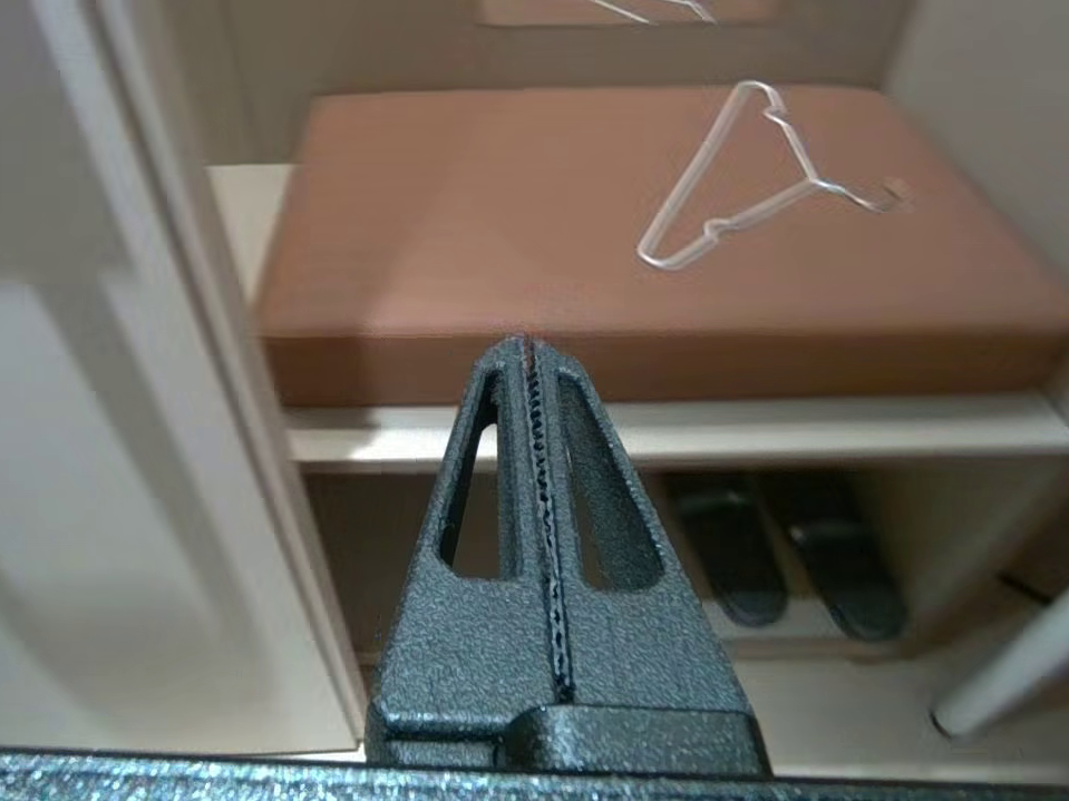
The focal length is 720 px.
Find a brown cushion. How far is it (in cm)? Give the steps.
Location: (520, 222)
Opposite edges: (271, 250), (1021, 238)
Size in the image = √((1021 - 271)² + (250 - 238)²) = 750 px
True size ≈ 66.8 cm
Depth = focal length · true size / size in the image = 720 · 66.8 / 750 = 64.1 cm
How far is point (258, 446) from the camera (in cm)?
45.8
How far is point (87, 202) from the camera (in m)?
0.309
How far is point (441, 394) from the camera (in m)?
0.617
